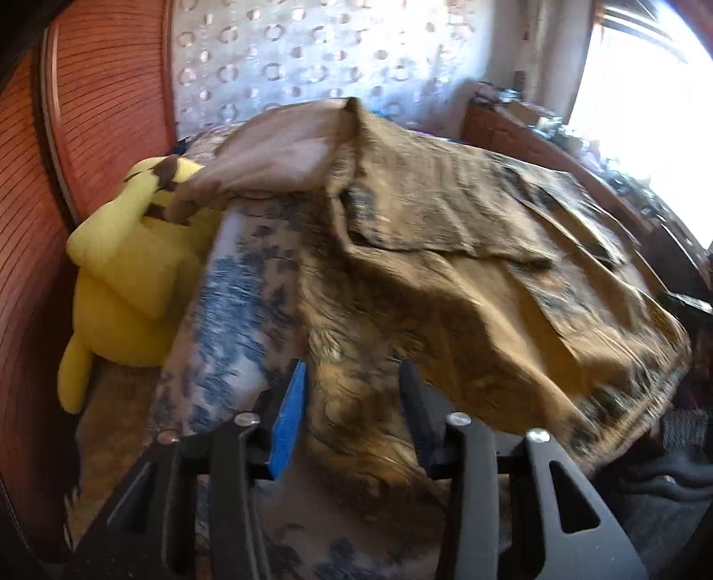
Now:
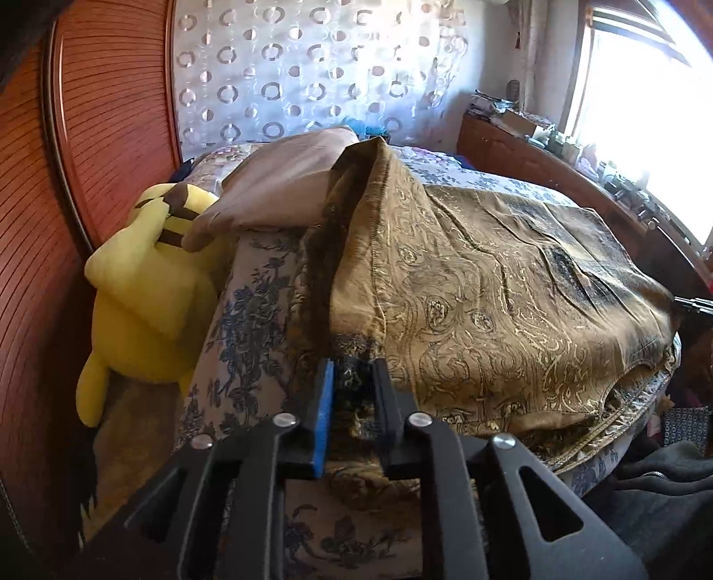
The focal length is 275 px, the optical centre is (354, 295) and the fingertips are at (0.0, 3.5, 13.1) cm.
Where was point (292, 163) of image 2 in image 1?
[287, 131]
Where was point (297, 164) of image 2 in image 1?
[292, 131]
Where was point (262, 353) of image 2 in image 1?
[243, 333]
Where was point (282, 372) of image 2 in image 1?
[265, 357]
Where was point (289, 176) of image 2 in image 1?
[283, 142]
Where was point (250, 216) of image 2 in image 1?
[238, 180]
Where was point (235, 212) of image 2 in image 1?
[222, 176]
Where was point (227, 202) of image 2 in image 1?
[214, 167]
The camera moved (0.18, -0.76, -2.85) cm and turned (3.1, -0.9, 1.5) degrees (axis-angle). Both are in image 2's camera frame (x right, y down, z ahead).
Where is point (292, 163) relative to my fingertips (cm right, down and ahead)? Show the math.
Match in image 1: (287, 131)
Lens distortion: too large to triangulate
Depth by eye ≈ 27.9 cm
Right of the camera ≈ -6.9 cm
Down from the camera ≈ -14.9 cm
From the fingertips = (right, down, depth) - fingertips = (-6.9, -14.9, 27.9) - (0.0, 3.5, 13.1) = (-6.9, -18.4, 14.8) cm
Between the fingers? no
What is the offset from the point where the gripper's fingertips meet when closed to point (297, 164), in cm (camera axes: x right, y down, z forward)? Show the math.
Match in image 1: (292, 131)
Lens distortion: too large to triangulate
Depth by eye ≈ 27.9 cm
Right of the camera ≈ -6.4 cm
Down from the camera ≈ -14.7 cm
From the fingertips = (right, down, depth) - fingertips = (-6.4, -14.7, 27.9) - (0.0, 3.5, 13.1) = (-6.4, -18.2, 14.8) cm
Between the fingers? no
